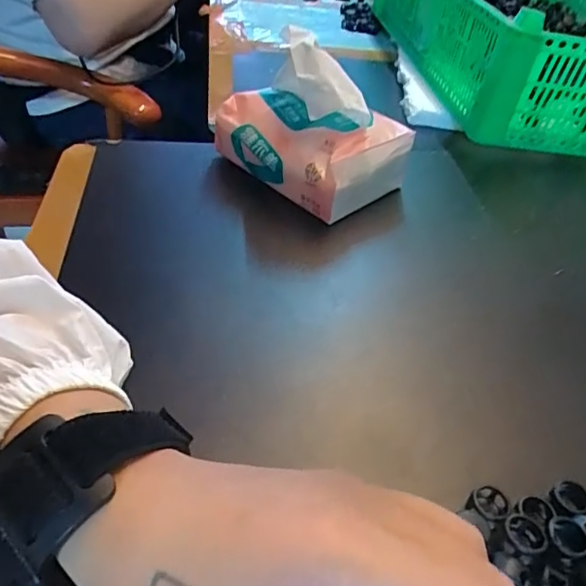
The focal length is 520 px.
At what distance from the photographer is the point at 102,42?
728mm

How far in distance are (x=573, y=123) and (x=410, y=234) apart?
22.2 centimetres

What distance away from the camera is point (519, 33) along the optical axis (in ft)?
1.439

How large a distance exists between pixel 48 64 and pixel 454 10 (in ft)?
1.697

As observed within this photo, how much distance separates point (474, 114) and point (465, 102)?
36 millimetres

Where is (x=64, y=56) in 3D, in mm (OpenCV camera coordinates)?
(-333, -344, 765)

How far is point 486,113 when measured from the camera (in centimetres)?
48.0

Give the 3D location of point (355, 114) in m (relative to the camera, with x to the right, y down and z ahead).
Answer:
(0.045, -0.128, 0.377)

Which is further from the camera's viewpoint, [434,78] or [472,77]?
[434,78]

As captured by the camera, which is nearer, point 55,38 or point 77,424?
point 77,424

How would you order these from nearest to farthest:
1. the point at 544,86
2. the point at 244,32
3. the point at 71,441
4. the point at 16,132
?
the point at 71,441 < the point at 544,86 < the point at 244,32 < the point at 16,132

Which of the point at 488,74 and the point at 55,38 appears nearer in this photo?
the point at 488,74

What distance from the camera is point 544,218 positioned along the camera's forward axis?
426 millimetres

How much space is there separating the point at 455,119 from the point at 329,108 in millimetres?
197

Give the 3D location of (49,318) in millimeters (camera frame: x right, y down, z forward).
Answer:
(-109, 11, 234)

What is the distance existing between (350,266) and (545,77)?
0.241 metres

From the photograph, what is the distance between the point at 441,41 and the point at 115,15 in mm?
435

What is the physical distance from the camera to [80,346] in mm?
224

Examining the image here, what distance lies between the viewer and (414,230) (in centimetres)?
40.7

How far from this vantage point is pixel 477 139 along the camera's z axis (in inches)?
19.48

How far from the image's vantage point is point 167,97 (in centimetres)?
84.5

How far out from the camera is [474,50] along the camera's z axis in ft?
1.643

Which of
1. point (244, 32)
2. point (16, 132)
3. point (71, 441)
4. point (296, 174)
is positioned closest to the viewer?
point (71, 441)
